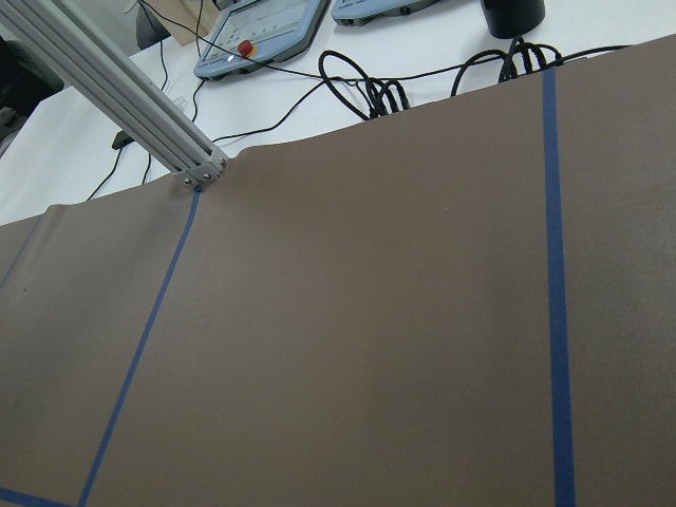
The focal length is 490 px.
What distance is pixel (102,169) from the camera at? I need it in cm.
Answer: approx. 105.6 cm
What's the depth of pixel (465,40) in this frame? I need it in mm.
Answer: approx. 665 mm
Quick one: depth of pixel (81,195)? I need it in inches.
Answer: approx. 40.9 in
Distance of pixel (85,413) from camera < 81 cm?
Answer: yes
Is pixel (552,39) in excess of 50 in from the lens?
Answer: no
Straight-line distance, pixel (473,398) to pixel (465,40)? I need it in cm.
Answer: approx. 53.0 cm
